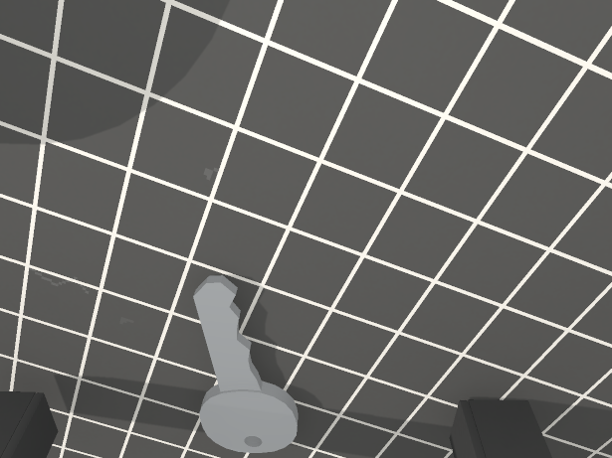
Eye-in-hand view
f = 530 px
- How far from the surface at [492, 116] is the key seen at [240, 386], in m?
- Close to 0.071 m.
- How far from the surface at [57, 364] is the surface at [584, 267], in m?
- Close to 0.105 m.
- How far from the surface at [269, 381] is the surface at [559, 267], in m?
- Close to 0.061 m.
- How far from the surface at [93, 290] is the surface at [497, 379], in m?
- Close to 0.081 m.
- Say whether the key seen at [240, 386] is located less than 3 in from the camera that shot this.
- no
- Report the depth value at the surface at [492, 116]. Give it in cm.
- Roughly 7.7 cm.
